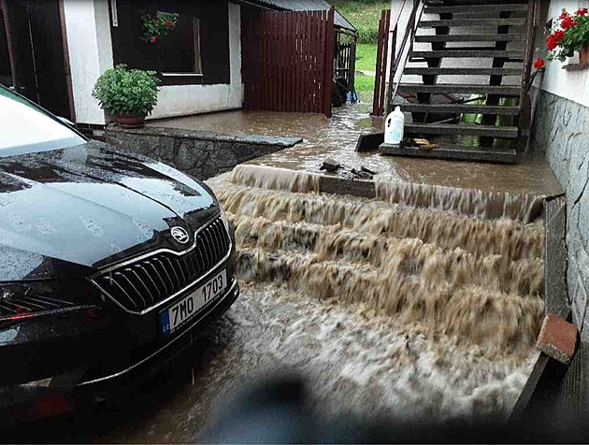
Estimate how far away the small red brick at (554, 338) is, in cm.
241.4
